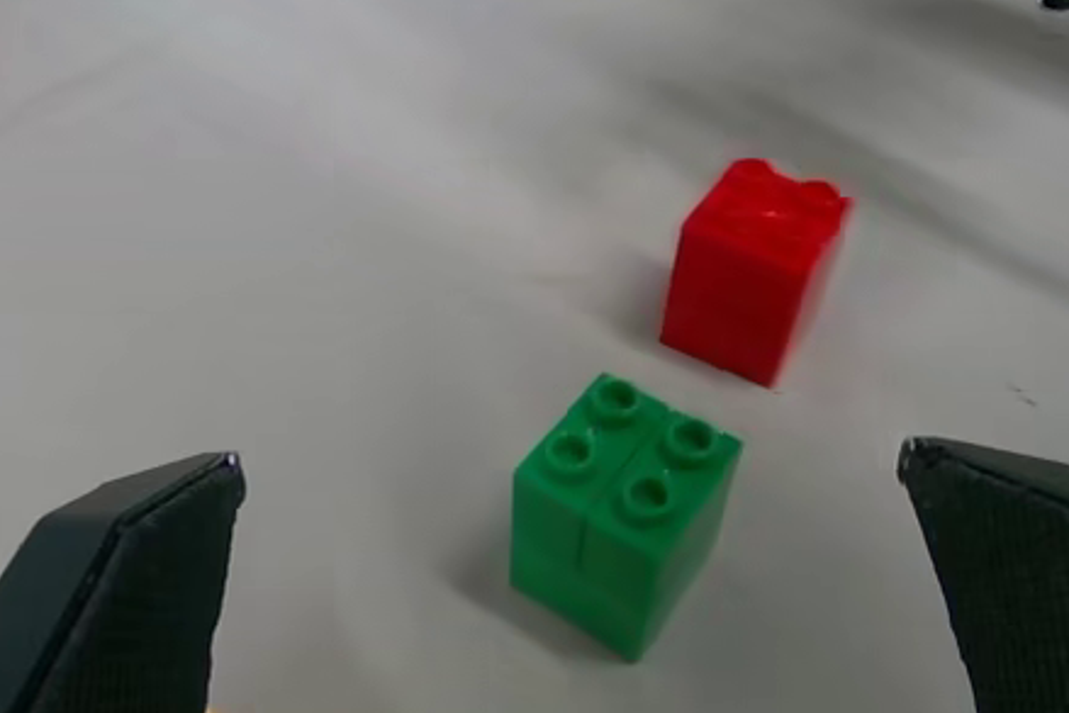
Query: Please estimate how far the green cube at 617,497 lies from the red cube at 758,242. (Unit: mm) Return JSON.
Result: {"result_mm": 79}
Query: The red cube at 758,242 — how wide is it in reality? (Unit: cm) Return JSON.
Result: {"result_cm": 3.2}
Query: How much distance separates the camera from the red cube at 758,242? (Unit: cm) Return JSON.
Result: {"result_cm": 21.1}
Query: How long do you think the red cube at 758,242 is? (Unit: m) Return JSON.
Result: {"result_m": 0.046}
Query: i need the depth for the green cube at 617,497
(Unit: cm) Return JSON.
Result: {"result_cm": 16.6}
